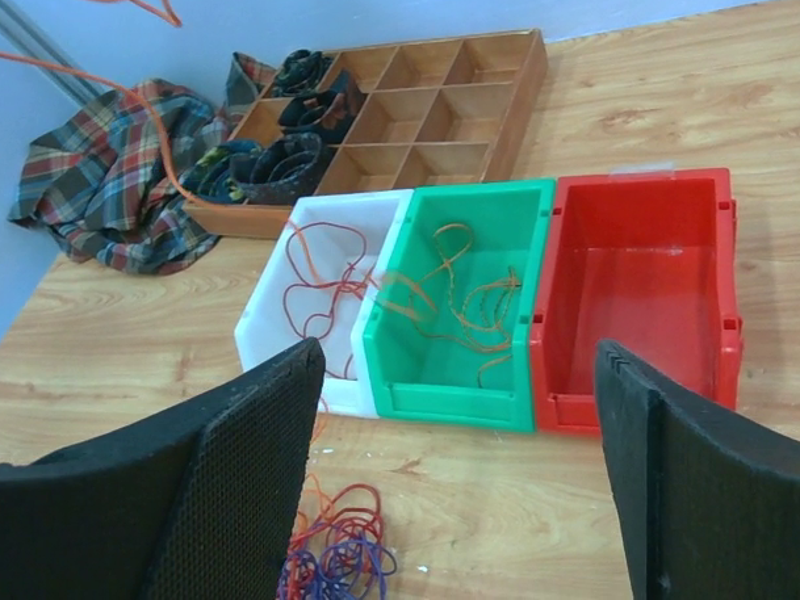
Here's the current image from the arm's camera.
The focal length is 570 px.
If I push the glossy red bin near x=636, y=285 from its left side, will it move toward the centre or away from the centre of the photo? away from the centre
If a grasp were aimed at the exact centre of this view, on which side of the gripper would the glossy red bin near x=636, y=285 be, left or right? right
